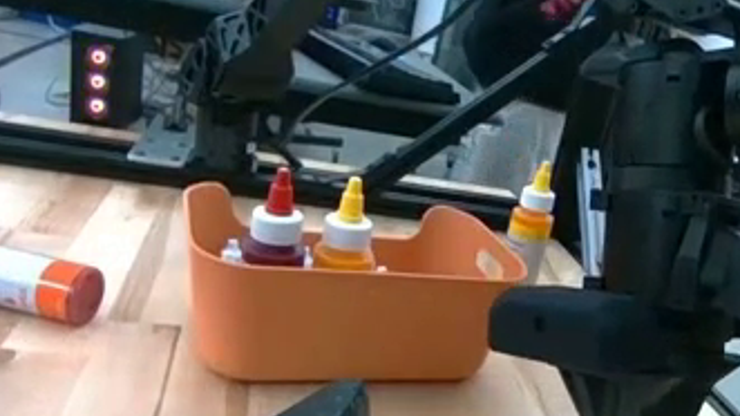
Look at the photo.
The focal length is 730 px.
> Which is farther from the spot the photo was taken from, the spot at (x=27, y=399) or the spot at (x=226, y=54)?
The spot at (x=226, y=54) lies farther out.
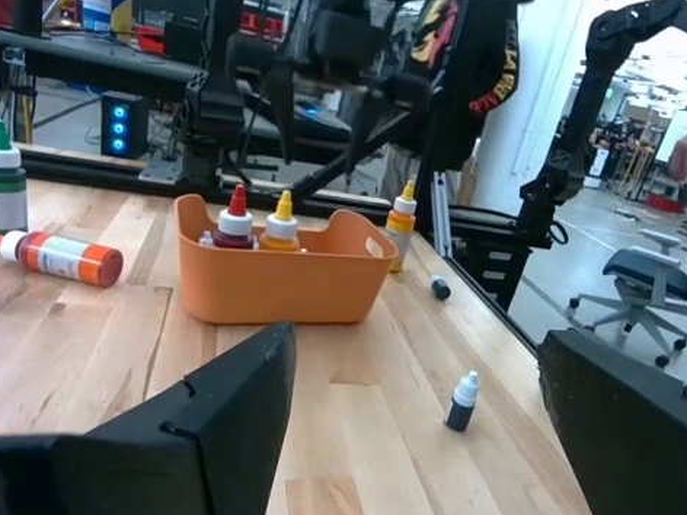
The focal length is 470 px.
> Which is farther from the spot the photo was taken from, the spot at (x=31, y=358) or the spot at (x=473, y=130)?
The spot at (x=473, y=130) lies farther out.
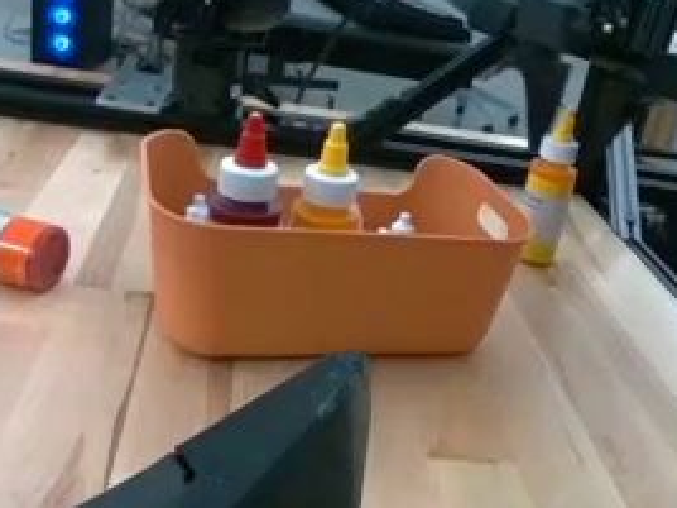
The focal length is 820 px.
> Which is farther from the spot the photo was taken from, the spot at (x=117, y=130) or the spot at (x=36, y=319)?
The spot at (x=117, y=130) lies farther out.
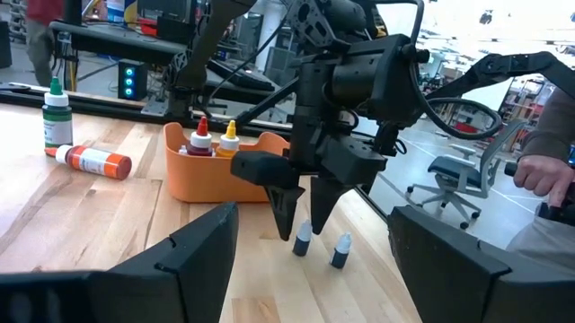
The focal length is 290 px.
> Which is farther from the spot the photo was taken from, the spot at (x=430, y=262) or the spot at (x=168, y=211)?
The spot at (x=168, y=211) lies farther out.
